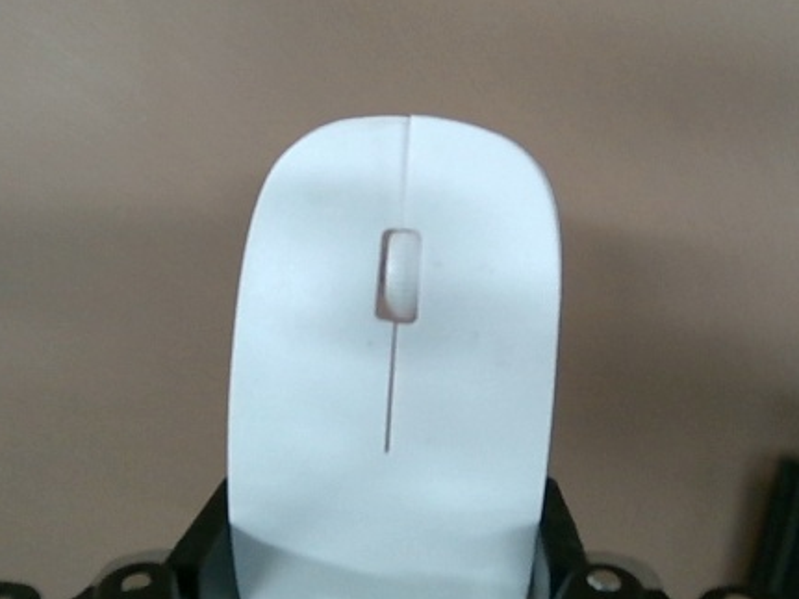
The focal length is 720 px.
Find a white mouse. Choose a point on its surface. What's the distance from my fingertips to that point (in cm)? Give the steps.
Where the fingertips would meet: at (389, 539), depth ≈ 16.4 cm
White mouse: at (397, 319), depth ≈ 12.3 cm
Forward = object depth - fingertip depth = 12.3 - 16.4 = -4.1 cm
Right of the fingertips ≈ 0.4 cm
Down from the fingertips ≈ -5.3 cm
Distance = sqrt(forward^2 + right^2 + down^2) = sqrt((-4.1)^2 + 0.4^2 + (-5.3)^2) = 6.7 cm
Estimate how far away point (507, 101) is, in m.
0.222
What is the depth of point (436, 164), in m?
0.124
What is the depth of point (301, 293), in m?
0.123
